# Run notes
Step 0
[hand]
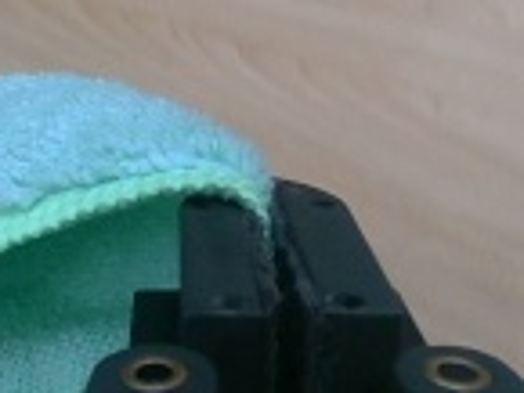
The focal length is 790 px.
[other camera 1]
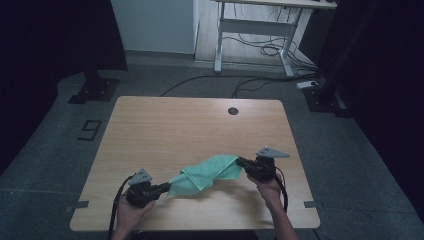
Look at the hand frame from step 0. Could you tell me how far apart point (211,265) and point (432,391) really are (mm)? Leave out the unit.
27
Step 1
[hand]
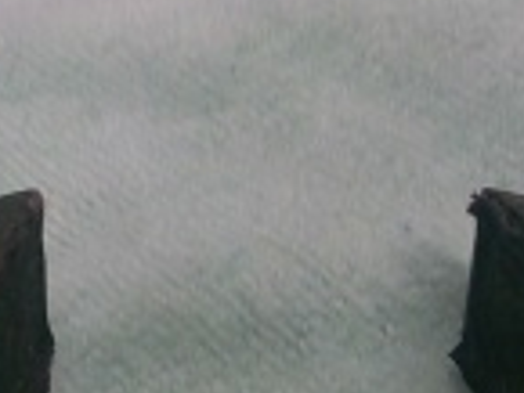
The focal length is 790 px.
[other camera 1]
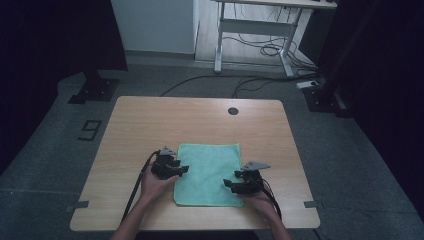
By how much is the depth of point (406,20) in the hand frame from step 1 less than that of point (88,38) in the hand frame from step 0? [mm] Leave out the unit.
188
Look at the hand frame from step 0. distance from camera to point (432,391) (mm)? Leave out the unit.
70
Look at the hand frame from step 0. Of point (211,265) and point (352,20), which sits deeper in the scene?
point (352,20)
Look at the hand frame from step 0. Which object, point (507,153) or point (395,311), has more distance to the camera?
point (507,153)
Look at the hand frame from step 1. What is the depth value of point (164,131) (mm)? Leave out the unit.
141
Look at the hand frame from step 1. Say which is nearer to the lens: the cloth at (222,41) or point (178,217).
point (178,217)
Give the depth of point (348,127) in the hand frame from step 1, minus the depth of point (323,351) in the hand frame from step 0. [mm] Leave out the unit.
59
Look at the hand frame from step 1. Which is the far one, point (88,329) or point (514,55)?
point (514,55)
